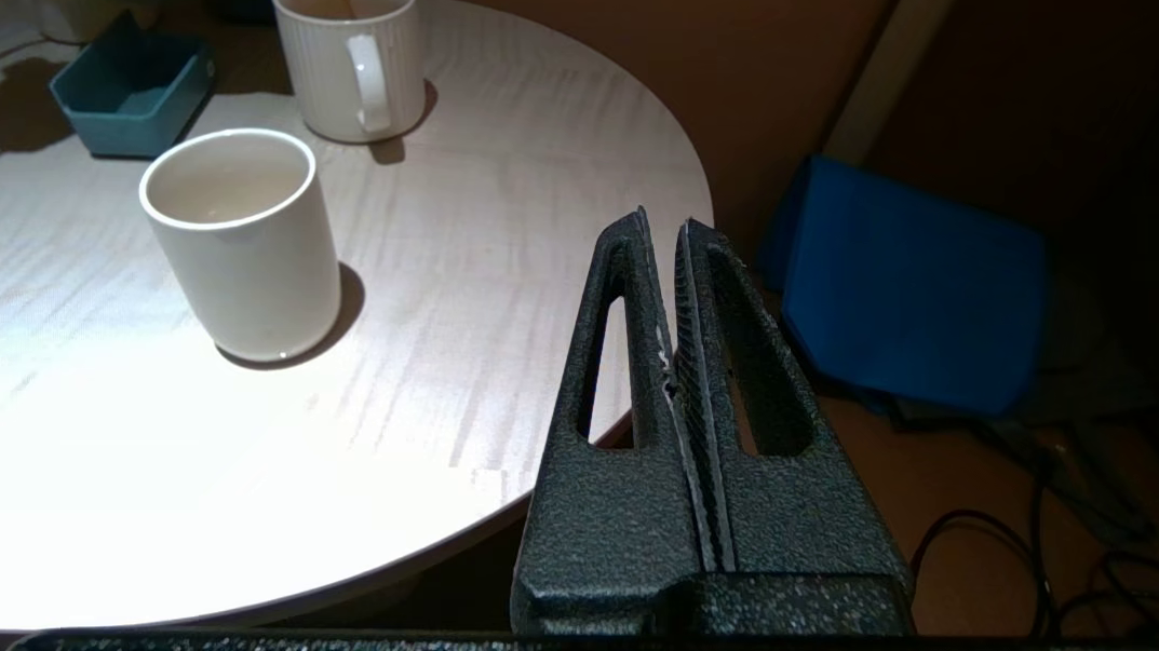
The object referred to as the smooth white cup at pixel column 231, row 199 is roughly 11.6 centimeters long.
The range from the camera to the smooth white cup at pixel column 231, row 199 is 34.8 centimeters.
The depth of the handle at pixel column 376, row 120 is 47.4 centimeters.
